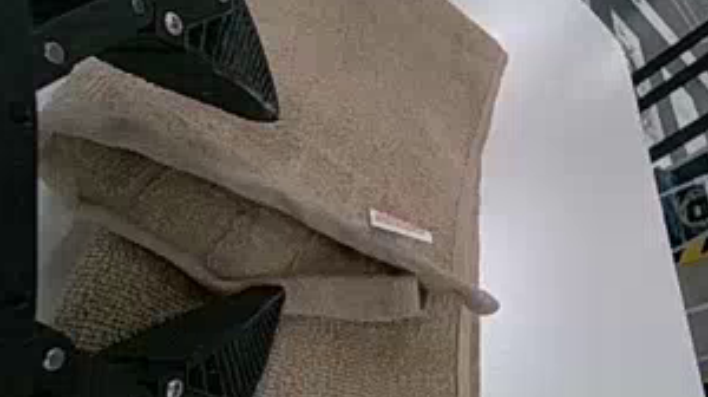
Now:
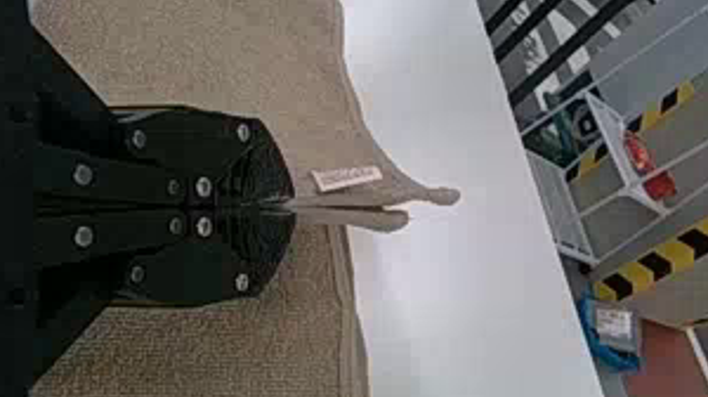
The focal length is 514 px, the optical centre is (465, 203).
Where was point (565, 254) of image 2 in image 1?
hidden
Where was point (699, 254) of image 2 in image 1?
out of view
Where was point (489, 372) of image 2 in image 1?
out of view
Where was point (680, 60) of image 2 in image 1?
out of view
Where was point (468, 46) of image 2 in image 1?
[626, 152]
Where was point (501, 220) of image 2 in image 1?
out of view
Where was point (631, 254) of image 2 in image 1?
out of view
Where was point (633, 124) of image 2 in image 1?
out of view
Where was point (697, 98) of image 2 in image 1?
out of view
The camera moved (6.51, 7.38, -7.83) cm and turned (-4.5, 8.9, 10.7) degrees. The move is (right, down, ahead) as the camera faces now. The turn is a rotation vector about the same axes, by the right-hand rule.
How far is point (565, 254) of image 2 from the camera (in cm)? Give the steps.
Match in image 1: hidden, so can't triangulate
Depth ≈ 216.2 cm
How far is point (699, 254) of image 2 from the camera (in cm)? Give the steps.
Match in image 1: out of view, so can't triangulate
Depth ≈ 199.6 cm
